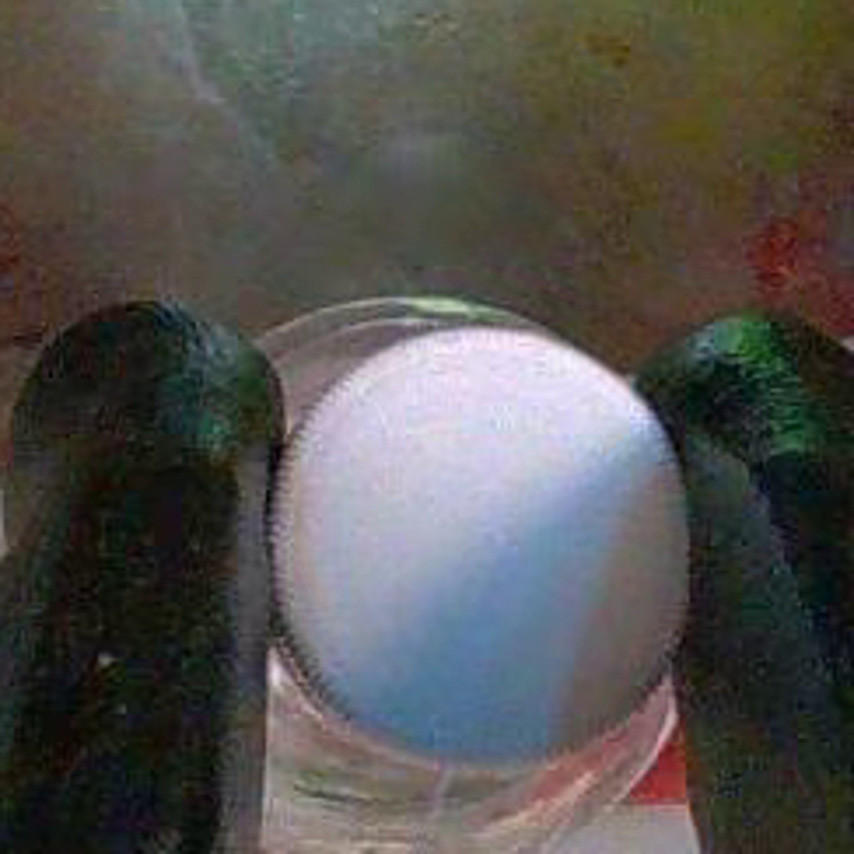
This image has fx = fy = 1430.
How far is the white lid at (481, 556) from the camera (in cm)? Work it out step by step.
Physical size ~ 2.6 cm
Edge pixels: (481, 330), (481, 761)
Apparent size = 761 - 330 = 431 px
Depth = focal length * physical size / apparent size = 1430 * 2.6 / 431 = 8.6 cm
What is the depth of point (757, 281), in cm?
38.7
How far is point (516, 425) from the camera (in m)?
0.089
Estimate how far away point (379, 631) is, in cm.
8.4
